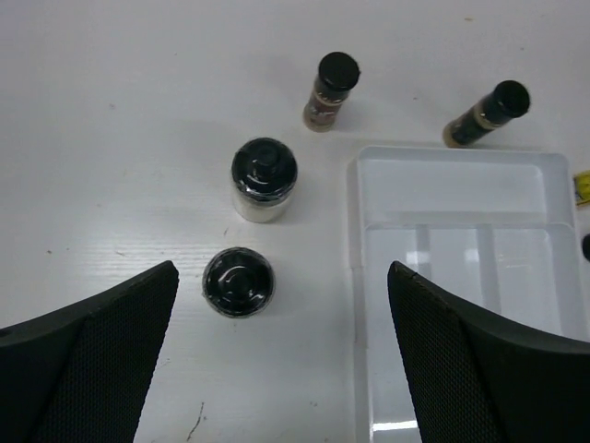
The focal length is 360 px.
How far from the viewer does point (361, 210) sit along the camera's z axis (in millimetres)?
396

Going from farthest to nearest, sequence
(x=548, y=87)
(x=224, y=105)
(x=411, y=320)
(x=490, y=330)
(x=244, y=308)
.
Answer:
1. (x=548, y=87)
2. (x=224, y=105)
3. (x=244, y=308)
4. (x=411, y=320)
5. (x=490, y=330)

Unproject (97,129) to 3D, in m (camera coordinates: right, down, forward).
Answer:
(-0.224, -0.108, 0.407)

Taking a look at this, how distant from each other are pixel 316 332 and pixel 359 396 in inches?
3.28

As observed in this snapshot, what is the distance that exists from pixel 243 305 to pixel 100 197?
223mm

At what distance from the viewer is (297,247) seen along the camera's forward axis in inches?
16.39

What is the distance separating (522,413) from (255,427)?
14.81 inches

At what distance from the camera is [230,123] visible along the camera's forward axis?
16.85 inches

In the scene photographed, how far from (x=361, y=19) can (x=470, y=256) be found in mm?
335

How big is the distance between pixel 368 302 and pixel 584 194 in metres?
0.289

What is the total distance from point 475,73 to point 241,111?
31.9 centimetres

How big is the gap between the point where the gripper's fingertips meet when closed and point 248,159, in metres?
0.178

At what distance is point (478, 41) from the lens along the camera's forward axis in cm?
49.3

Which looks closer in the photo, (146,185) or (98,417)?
(98,417)

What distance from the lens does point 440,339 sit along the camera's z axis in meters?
0.092

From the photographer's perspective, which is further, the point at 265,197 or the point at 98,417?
the point at 265,197

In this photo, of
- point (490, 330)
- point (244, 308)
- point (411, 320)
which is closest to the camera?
point (490, 330)

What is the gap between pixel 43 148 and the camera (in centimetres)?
39.6

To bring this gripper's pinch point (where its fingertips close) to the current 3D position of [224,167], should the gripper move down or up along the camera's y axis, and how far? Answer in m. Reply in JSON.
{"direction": "up", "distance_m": 0.083}

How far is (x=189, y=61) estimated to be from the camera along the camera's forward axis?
17.07 inches

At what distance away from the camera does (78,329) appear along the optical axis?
3.21 inches

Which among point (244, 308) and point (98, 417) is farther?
point (244, 308)

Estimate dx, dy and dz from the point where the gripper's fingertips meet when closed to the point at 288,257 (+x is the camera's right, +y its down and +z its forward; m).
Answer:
(-0.002, 0.020, 0.264)

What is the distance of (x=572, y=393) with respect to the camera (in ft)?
0.172

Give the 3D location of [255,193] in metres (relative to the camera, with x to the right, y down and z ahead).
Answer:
(-0.033, -0.027, 0.308)

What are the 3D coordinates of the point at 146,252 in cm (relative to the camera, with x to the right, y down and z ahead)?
(-16.2, 3.0, 39.3)

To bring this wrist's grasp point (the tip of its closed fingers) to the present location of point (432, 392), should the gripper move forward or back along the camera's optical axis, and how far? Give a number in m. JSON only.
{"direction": "back", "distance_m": 0.052}
